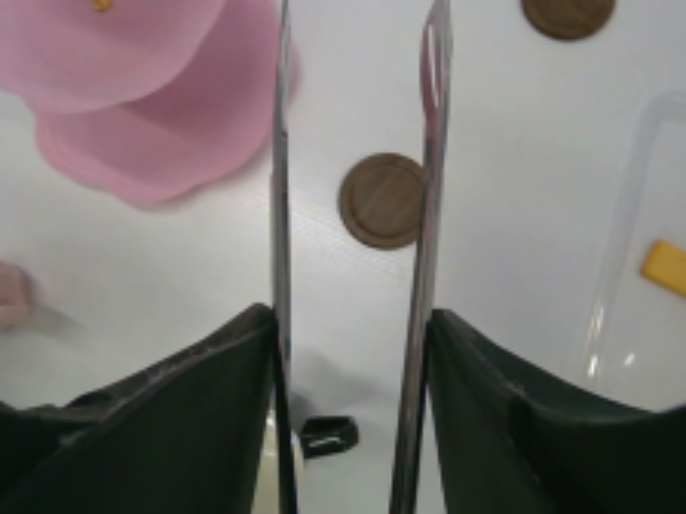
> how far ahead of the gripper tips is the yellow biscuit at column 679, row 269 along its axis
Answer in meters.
About 0.167 metres, forward only.
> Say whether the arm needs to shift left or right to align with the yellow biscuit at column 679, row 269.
Right, I think.
